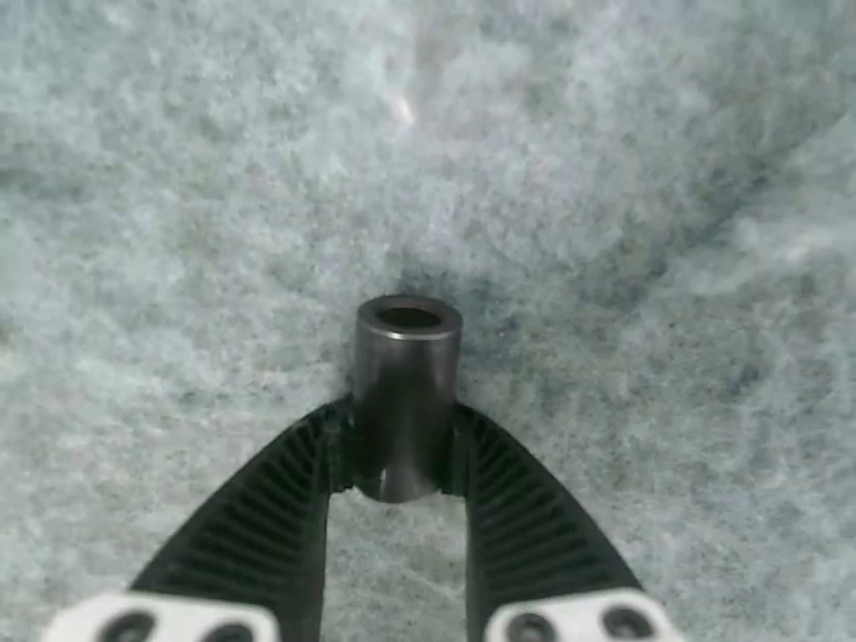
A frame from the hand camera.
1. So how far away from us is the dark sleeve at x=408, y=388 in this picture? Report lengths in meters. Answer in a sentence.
The dark sleeve at x=408, y=388 is at a depth of 0.103 m.
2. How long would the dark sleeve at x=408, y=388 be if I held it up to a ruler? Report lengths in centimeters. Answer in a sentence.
The maximum extent of the dark sleeve at x=408, y=388 is roughly 3.9 cm.
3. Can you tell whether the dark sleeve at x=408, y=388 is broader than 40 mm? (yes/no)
no
